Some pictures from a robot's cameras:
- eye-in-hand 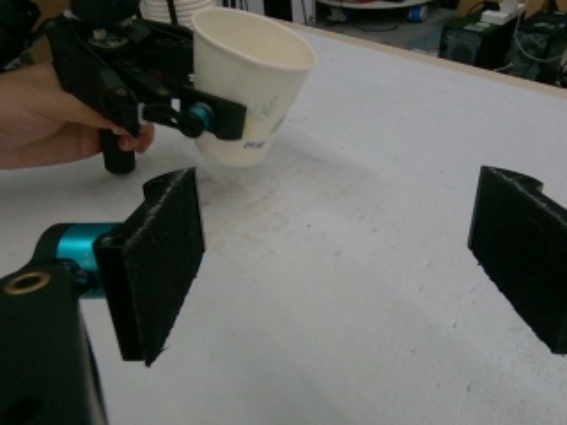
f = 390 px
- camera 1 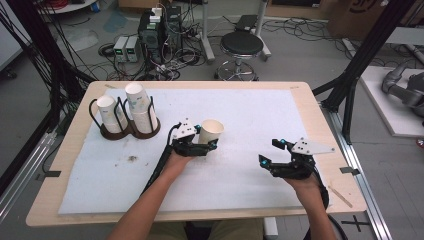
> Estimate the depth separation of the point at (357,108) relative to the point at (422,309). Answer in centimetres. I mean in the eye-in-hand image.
About 18.0 centimetres
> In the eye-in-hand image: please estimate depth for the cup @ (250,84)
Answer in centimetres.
About 22.3 centimetres
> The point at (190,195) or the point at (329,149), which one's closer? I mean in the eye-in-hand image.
The point at (190,195)
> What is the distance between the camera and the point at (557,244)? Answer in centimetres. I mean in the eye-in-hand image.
About 7.4 centimetres
